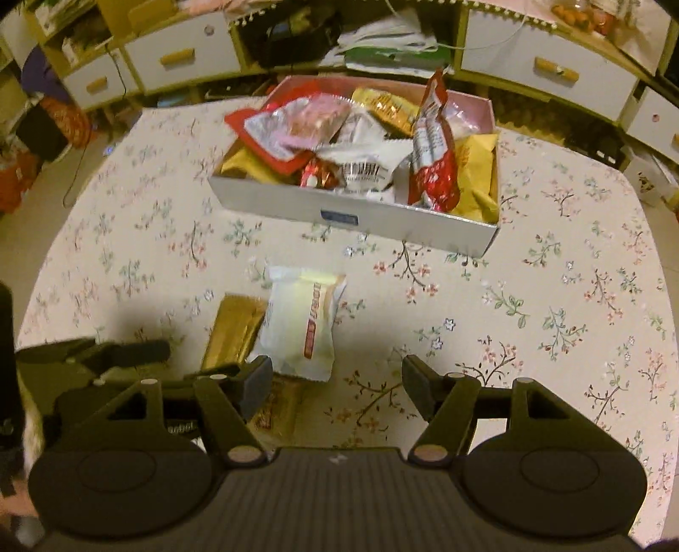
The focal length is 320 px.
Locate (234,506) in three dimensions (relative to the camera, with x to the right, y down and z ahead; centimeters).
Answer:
(-1.7, 3.6, 4.1)

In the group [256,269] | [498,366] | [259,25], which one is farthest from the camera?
[259,25]

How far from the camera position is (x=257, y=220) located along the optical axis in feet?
0.958

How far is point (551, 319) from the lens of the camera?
22.3 centimetres

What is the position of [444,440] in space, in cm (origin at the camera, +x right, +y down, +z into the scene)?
(2.3, 3.3, 6.0)

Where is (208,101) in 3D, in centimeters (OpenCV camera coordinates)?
(-40.5, -59.0, 81.1)

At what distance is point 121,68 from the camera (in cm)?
63.2

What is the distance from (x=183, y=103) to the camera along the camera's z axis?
825 mm

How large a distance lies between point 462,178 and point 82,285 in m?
0.402

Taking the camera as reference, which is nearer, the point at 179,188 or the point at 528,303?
the point at 528,303

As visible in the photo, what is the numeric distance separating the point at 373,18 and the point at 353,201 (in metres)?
0.690

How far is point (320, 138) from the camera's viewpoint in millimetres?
239

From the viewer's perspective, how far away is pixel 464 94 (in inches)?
11.49

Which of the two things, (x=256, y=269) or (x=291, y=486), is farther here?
(x=256, y=269)

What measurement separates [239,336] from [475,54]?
0.754m

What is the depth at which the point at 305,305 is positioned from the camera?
0.770 ft

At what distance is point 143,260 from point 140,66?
2.755 ft

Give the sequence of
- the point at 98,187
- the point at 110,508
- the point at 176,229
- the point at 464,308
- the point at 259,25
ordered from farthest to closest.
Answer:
1. the point at 259,25
2. the point at 98,187
3. the point at 176,229
4. the point at 464,308
5. the point at 110,508

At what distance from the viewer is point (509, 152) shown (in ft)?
1.013

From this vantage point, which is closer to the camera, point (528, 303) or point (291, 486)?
point (291, 486)

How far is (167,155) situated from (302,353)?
0.329 m

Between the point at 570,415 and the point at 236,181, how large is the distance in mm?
276

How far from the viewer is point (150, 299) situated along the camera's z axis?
0.864ft
